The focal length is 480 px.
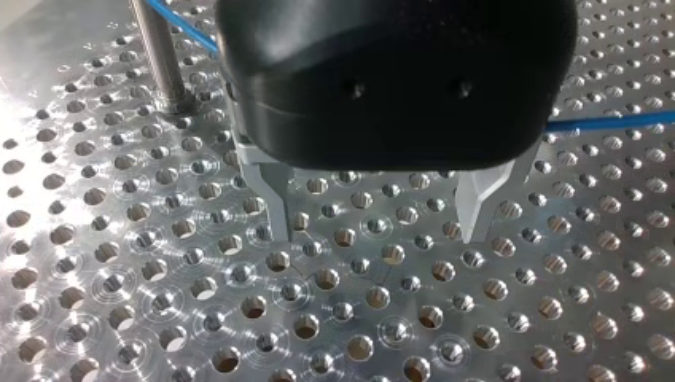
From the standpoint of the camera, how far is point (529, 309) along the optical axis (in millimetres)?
179

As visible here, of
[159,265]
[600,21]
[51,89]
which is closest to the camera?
[159,265]

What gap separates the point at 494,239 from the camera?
0.197 metres

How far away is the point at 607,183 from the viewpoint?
0.218 meters

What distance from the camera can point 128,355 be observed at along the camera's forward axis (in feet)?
0.528

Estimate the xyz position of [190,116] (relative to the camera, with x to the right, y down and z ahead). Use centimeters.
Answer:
(-7.1, -4.2, 22.7)

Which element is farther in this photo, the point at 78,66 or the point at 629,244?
the point at 78,66

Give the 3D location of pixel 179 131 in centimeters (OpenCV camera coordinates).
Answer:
(-7.5, -3.4, 22.1)

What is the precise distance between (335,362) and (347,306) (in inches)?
0.82

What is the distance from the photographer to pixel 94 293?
173 mm

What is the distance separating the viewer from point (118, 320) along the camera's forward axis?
168 millimetres

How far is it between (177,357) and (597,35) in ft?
0.933

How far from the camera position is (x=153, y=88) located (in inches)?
9.31

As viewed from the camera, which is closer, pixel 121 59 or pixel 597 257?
pixel 597 257

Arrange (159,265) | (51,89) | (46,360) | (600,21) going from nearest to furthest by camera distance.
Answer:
(46,360) → (159,265) → (51,89) → (600,21)

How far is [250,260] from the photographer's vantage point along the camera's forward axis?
0.605 ft

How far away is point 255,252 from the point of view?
187mm

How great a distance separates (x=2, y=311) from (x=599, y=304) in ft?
0.703

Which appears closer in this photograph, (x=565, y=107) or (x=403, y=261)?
(x=403, y=261)

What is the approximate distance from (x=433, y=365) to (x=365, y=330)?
26 millimetres

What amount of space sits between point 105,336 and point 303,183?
93 mm

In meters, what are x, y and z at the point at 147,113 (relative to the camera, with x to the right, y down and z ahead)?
(-0.092, -0.043, 0.228)

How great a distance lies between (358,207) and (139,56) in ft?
0.469
